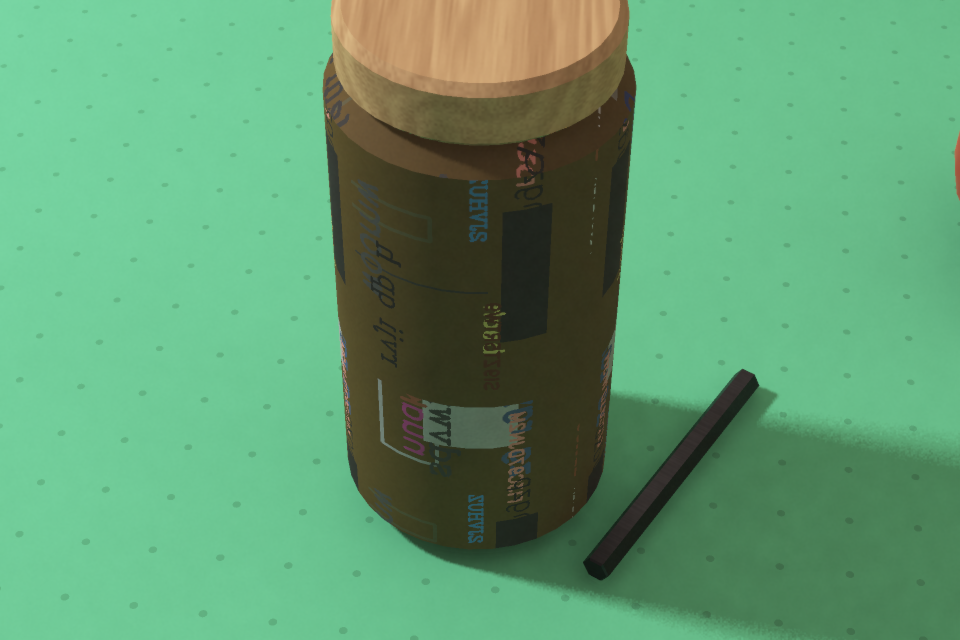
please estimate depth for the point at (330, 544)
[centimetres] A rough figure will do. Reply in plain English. I'd say 43 centimeters.
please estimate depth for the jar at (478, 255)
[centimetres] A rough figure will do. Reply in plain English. I'd say 36 centimeters.
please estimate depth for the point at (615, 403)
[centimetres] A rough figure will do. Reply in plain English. I'd say 47 centimeters.
